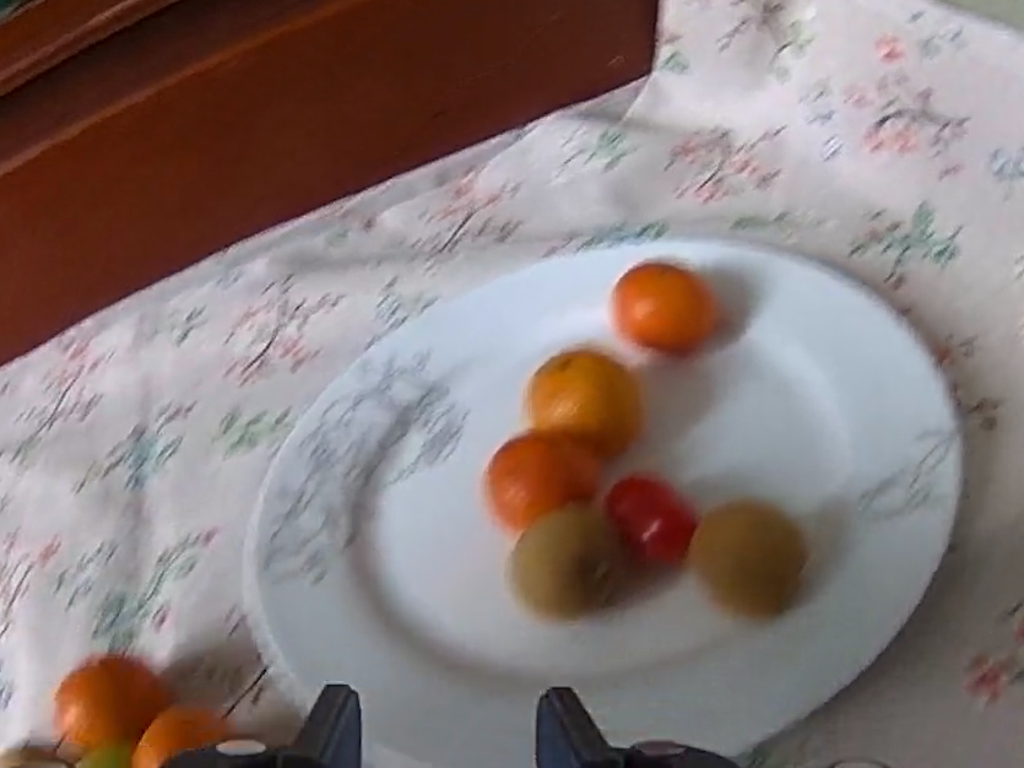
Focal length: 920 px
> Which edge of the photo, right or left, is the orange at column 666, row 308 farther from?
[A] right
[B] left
B
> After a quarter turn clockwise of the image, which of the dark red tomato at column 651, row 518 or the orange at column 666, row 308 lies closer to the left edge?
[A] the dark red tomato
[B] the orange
A
